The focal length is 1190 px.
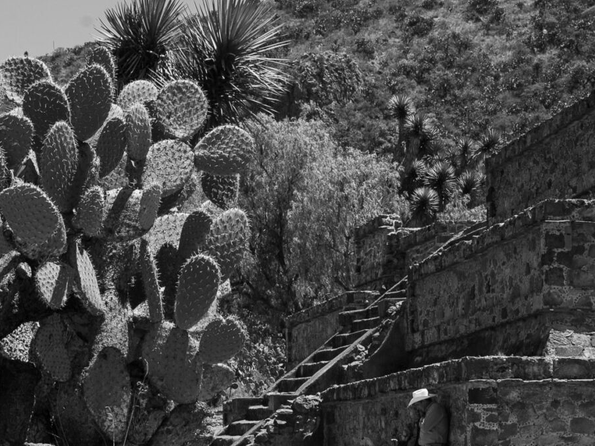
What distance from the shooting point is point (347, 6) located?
62915 millimetres

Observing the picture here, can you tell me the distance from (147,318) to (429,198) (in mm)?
26973

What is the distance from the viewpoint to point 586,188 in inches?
500

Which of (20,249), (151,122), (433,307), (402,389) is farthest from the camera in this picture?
(433,307)

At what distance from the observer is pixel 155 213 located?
6.98m

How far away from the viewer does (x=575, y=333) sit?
10.7m

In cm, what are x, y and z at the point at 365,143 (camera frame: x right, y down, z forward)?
(262, -306, 4566)

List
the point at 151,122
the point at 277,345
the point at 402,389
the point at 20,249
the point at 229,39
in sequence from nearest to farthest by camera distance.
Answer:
the point at 20,249, the point at 151,122, the point at 402,389, the point at 229,39, the point at 277,345

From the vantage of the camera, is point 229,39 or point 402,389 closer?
point 402,389

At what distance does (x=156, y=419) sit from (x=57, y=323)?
77 cm

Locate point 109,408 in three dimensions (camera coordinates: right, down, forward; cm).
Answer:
(-104, 103, 657)

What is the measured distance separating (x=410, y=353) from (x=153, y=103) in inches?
276

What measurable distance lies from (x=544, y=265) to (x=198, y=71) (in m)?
12.3

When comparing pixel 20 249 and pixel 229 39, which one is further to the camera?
pixel 229 39

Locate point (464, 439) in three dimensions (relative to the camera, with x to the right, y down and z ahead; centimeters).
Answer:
(137, 178, 966)

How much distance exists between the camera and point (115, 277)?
23.6ft

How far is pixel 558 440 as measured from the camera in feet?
31.7

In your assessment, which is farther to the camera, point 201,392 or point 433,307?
point 433,307

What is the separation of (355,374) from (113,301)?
7464mm

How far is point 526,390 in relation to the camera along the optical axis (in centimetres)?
966

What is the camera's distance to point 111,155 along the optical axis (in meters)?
7.10

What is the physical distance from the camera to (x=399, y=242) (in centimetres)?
1903

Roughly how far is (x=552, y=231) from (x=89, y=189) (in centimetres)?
542
